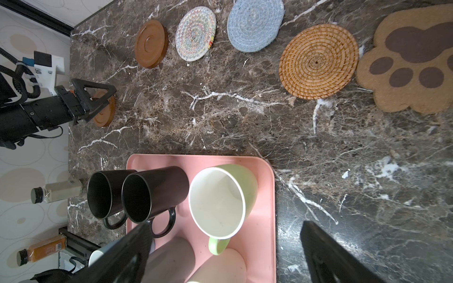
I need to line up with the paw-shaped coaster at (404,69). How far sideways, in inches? right: 8.9in
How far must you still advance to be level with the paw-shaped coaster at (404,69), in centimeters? 15.1cm
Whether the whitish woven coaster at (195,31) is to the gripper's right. no
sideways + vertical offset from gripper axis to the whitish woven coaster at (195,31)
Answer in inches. left: 2.4in, up: 5.1in
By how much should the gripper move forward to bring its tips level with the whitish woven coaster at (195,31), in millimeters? 341mm
